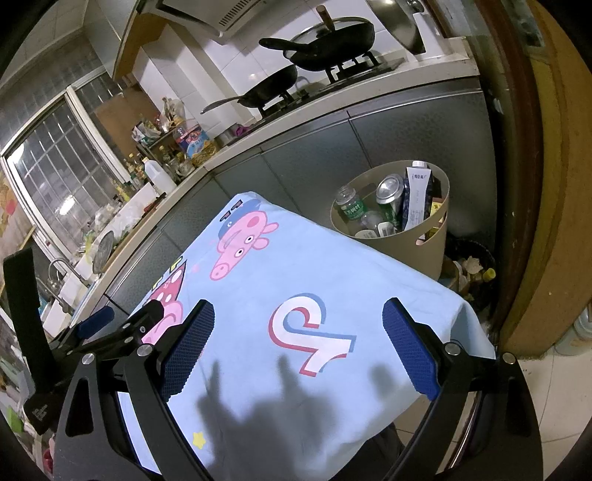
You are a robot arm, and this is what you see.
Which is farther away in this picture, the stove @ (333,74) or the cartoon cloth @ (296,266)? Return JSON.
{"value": "stove"}
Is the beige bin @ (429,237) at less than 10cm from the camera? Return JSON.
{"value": false}
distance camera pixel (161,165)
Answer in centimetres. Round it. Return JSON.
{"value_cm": 112}
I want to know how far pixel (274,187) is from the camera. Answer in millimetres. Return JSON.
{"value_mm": 908}
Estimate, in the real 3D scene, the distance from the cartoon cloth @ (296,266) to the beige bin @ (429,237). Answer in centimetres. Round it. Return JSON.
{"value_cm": 21}
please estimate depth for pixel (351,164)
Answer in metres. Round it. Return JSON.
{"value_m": 0.64}
